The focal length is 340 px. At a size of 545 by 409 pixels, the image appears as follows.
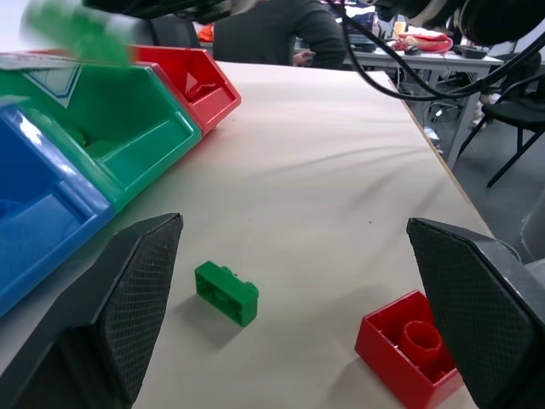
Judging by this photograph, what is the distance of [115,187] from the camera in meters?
0.178

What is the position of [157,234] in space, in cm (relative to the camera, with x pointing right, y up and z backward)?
(-2.8, -0.7, -8.1)

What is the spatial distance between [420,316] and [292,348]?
5.4cm

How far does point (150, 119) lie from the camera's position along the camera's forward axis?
0.884 feet

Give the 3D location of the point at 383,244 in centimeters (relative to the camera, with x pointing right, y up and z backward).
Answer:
(6.8, -2.4, -20.3)

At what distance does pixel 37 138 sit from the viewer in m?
0.158

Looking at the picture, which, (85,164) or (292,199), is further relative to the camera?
(292,199)

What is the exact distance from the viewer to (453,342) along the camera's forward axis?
7.8 centimetres

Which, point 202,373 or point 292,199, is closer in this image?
point 202,373

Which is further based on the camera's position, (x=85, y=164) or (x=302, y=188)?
(x=302, y=188)

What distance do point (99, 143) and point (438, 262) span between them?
0.910 feet

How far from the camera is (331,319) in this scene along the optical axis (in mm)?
153

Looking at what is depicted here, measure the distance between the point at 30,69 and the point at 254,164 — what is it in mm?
198

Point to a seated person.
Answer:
(272, 29)

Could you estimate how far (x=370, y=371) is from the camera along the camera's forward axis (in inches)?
5.18

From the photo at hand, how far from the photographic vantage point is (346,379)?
0.424 feet

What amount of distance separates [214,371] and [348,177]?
0.637ft

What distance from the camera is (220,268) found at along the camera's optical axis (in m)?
0.158
